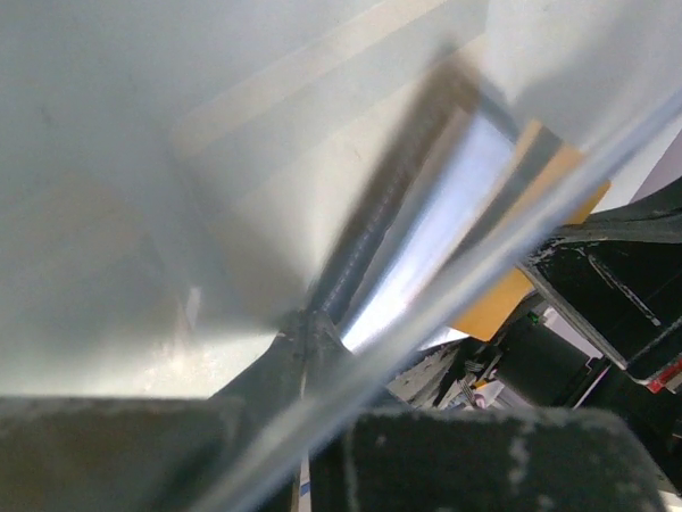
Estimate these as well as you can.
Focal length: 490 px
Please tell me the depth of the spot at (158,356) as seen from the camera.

Approx. 0.112m

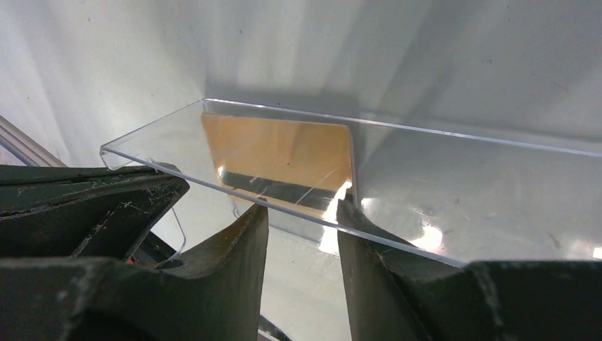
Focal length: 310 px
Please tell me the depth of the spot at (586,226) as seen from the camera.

Approx. 0.107m

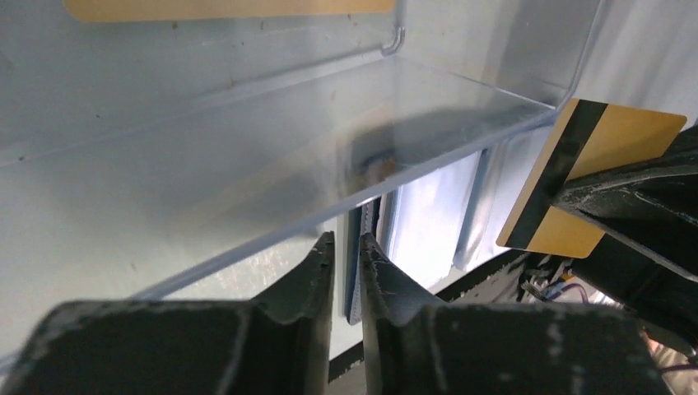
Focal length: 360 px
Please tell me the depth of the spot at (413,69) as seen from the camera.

Approx. 0.138m

